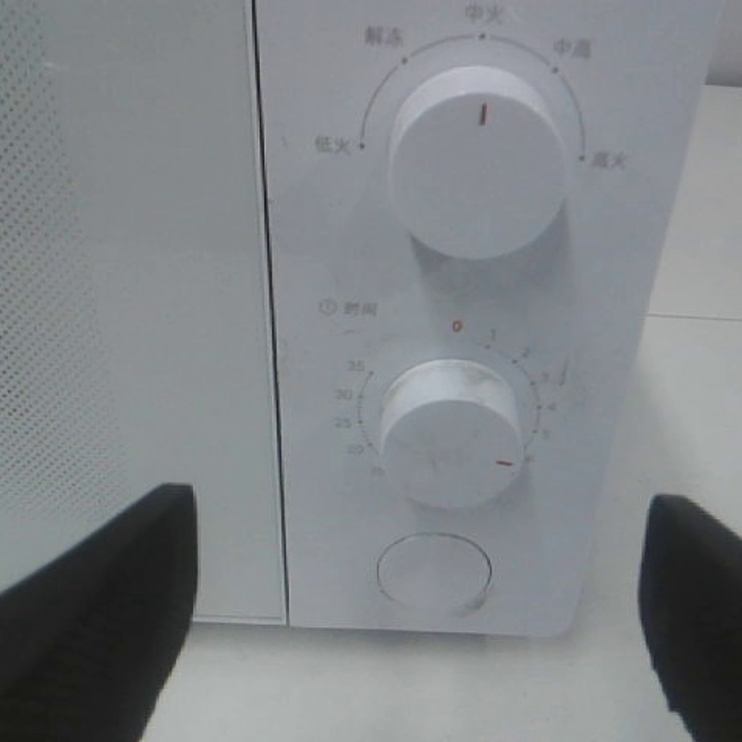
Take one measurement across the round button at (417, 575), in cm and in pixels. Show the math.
Physical size ≈ 3.5 cm
Opposite edges: (377, 575), (490, 575)
Size in the image = 490 − 377 = 113 px
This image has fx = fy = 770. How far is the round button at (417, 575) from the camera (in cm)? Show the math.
Distance from the camera = focal length × physical size / size in the image = 770 × 3.5 / 113 = 23.8 cm
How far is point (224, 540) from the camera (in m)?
0.234
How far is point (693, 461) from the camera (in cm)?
36.0
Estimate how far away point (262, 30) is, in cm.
15.7
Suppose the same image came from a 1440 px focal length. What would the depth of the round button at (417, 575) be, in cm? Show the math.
Distance from the camera = focal length × physical size / size in the image = 1440 × 3.5 / 113 = 44.6 cm
